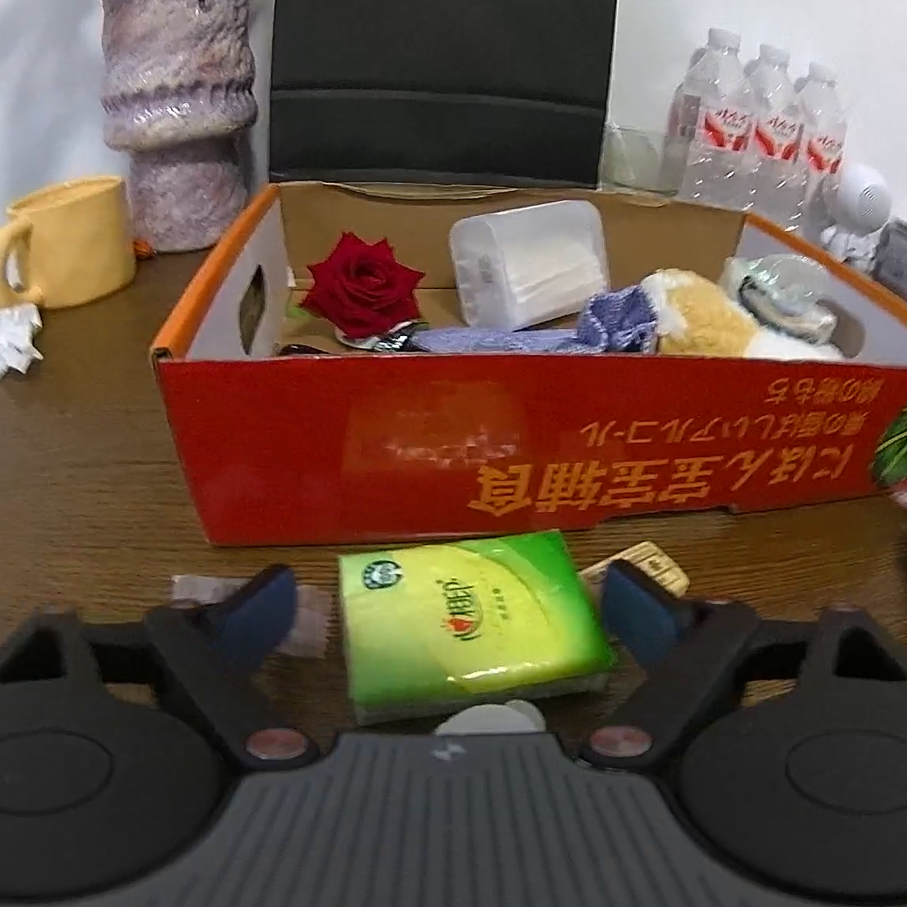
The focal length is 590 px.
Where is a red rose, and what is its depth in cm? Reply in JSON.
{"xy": [364, 290], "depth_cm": 27.7}
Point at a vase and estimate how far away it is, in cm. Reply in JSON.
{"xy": [177, 98], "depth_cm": 35.5}
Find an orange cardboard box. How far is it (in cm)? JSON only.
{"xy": [294, 449], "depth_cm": 15.9}
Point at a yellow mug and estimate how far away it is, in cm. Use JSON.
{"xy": [67, 236], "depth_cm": 31.9}
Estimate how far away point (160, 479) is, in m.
0.210
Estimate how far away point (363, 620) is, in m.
0.142
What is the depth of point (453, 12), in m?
0.350
